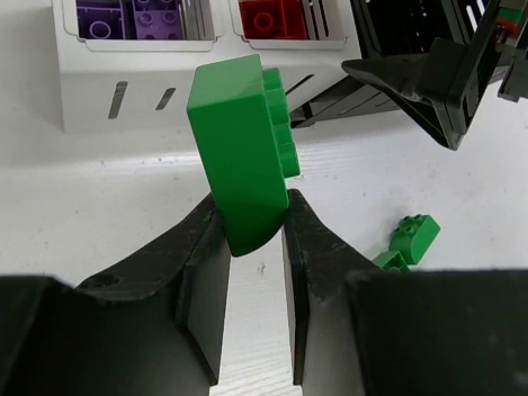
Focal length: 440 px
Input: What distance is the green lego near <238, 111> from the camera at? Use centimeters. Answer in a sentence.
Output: In camera coordinates, the green lego near <238, 111> has a depth of 10.6 centimeters.
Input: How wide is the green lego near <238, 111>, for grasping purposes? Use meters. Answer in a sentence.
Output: To grasp the green lego near <238, 111>, the gripper must open about 0.024 meters.
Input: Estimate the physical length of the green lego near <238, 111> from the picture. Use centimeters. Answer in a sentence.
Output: At full length, the green lego near <238, 111> measures close to 5.1 centimeters.
